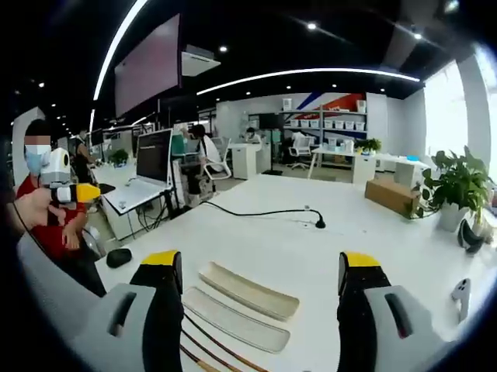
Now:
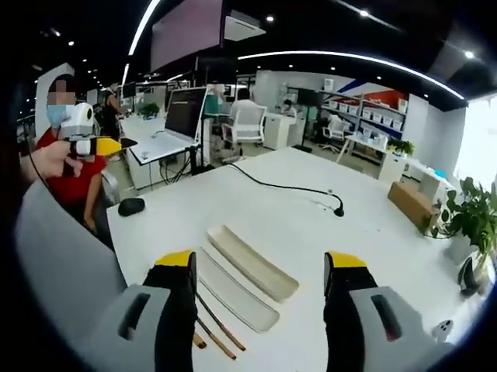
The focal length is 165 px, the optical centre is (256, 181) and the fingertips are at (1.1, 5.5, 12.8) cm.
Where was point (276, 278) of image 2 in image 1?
[276, 300]
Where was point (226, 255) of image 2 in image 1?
[221, 290]
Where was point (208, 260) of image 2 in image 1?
[206, 298]
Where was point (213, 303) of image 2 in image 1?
[222, 337]
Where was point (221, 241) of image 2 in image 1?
[214, 278]
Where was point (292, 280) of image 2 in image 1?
[291, 299]
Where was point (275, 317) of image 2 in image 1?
[285, 335]
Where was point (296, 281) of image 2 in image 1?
[295, 298]
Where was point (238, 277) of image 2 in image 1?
[239, 308]
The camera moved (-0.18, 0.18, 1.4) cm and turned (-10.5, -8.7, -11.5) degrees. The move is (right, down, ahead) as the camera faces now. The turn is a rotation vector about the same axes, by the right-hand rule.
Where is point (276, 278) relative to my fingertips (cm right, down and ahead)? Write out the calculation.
Match in image 1: (276, 300)
Lens distortion: too large to triangulate
Depth by eye ≈ 29.0 cm
Right of the camera ≈ 4.1 cm
Down from the camera ≈ 19.8 cm
Offset = (right, down, depth) − fingertips = (4.1, 19.8, 29.0) − (1.1, 5.5, 12.8) = (3.0, 14.3, 16.2) cm
If I closed now, would that point be between the fingertips? no
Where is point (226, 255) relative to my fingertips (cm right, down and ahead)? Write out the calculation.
Match in image 1: (221, 290)
Lens distortion: too large to triangulate
Depth by eye ≈ 33.7 cm
Right of the camera ≈ -6.8 cm
Down from the camera ≈ 16.6 cm
Offset = (right, down, depth) − fingertips = (-6.8, 16.6, 33.7) − (1.1, 5.5, 12.8) = (-7.9, 11.1, 20.9) cm
If I closed now, would that point be between the fingertips? no
